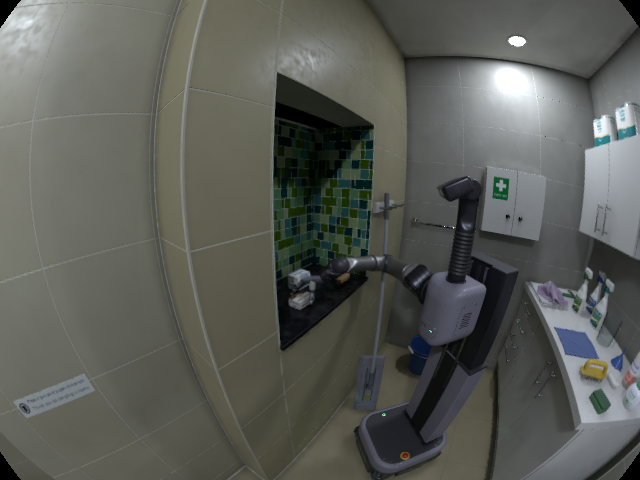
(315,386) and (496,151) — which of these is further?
(496,151)

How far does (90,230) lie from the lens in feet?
1.039

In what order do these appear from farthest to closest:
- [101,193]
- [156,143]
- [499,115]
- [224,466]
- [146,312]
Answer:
[499,115] → [224,466] → [146,312] → [156,143] → [101,193]

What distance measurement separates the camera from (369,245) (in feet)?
3.742

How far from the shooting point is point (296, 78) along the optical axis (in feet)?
1.686

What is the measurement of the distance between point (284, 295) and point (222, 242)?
578 mm

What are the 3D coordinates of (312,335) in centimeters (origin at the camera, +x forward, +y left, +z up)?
(80.7, 2.8, -35.4)

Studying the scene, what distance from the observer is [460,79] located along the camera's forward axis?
3.846 ft

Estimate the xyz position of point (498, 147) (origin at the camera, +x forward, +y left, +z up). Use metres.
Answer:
(1.165, -1.225, 0.635)

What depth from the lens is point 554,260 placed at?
104.5 centimetres

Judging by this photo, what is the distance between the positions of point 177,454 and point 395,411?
1.121m

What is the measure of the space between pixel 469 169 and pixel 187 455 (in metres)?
2.219

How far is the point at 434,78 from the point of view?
4.193ft

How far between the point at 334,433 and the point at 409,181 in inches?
71.43

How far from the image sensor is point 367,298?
4.155 ft

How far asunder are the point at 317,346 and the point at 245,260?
21.48 inches

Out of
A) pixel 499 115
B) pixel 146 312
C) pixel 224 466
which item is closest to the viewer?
pixel 146 312

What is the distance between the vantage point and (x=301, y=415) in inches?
33.69

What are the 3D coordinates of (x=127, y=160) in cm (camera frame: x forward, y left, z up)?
(36.4, 42.5, 17.5)

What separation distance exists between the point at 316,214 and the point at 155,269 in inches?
36.17

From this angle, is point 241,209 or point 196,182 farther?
point 241,209

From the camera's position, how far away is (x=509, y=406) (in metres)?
0.789

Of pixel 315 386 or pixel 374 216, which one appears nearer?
pixel 315 386
